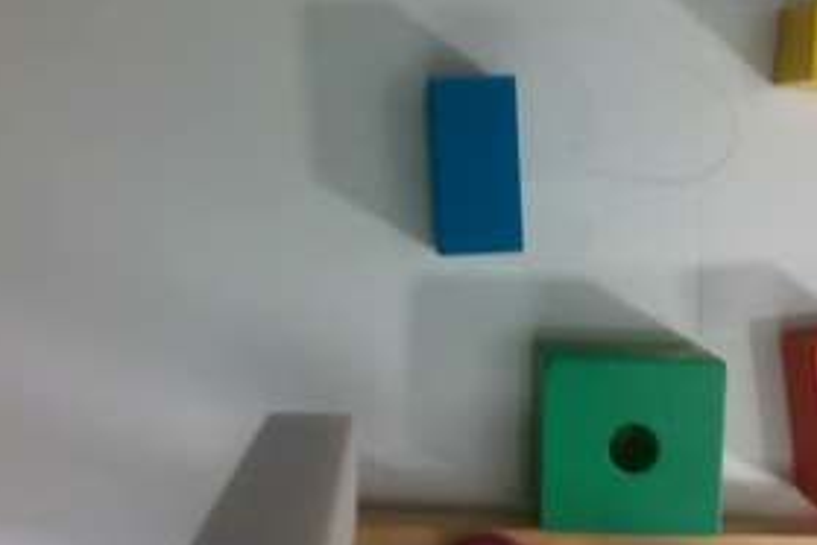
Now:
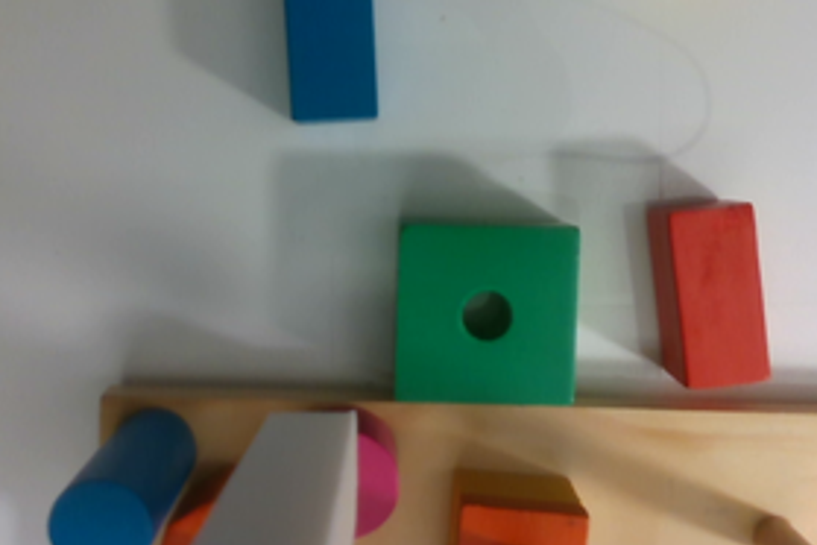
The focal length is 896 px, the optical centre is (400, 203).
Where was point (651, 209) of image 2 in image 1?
[786, 334]
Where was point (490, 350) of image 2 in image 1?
[637, 482]
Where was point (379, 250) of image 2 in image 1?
[514, 373]
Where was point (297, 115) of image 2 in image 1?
[443, 249]
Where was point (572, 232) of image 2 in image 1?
[719, 367]
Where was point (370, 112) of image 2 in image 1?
[516, 247]
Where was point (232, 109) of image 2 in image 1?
[372, 236]
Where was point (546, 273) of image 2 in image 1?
[692, 407]
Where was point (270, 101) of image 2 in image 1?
[409, 228]
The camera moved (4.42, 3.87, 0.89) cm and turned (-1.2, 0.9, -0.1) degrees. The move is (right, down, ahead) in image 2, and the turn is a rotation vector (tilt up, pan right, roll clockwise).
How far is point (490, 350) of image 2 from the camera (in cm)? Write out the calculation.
In image 1: (637, 482)
Lens distortion: small
With the camera's turn undone = (637, 482) rotated by (1.2, -0.9, 0.1) degrees = (620, 461)
Shift in x = 620 − 490 = 130 px
Pixels from centre = 620 − 400 = 220 px
Depth = (focal length × move right − pixels from centre × move ahead) ÷ shift = (896 × 4.42 − 220 × 0.89) ÷ 130 = (3960.32 − 195.8) ÷ 130 = 3764.52 ÷ 130 = 29.0 cm
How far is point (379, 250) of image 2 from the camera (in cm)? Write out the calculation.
In image 1: (514, 373)
Lens distortion: small
With the camera's turn undone = (514, 373) rotated by (1.2, -0.9, 0.1) degrees = (499, 354)
Shift in x = 499 − 379 = 120 px
Pixels from centre = 499 − 400 = 99 px
Depth = (focal length × move right − pixels from centre × move ahead) ÷ shift = (896 × 4.42 − 99 × 0.89) ÷ 120 = (3960.32 − 88.11) ÷ 120 = 3872.21 ÷ 120 = 32.3 cm
